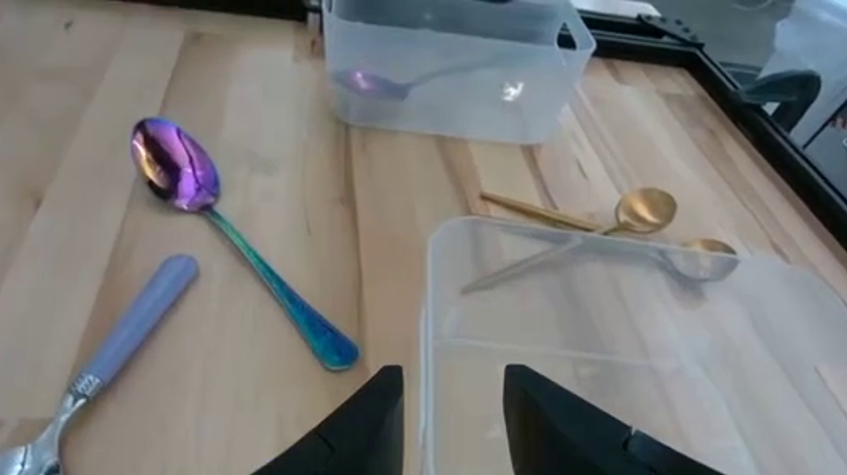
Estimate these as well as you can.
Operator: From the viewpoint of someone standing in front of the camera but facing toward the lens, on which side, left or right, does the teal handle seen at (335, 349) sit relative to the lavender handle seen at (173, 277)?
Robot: left
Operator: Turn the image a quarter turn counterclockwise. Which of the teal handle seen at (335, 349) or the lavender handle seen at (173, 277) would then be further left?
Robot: the lavender handle
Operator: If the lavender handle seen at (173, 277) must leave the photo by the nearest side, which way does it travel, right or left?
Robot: left
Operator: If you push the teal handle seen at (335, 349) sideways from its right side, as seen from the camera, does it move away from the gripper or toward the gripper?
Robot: away from the gripper
